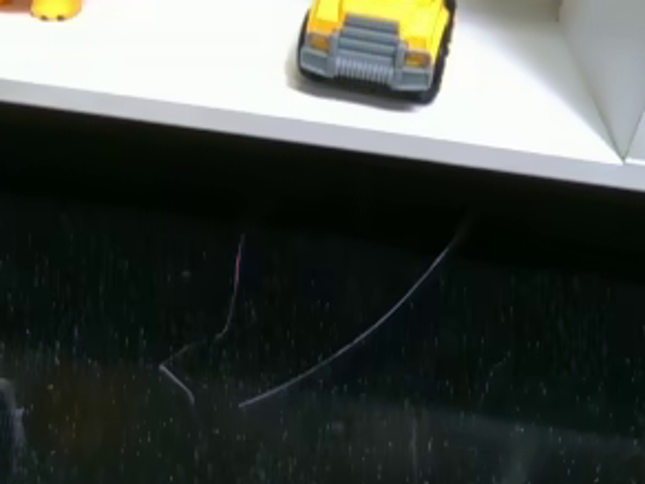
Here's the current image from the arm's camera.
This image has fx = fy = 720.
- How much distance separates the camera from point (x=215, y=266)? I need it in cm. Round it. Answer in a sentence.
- Seen from the camera, point (x=215, y=266) lies at a depth of 36 centimetres.
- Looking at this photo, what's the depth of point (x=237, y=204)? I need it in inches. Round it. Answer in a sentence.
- From where the picture was taken, point (x=237, y=204) is about 16 inches away.
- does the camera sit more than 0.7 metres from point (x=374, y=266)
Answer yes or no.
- No.
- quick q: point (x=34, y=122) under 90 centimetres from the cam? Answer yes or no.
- Yes.
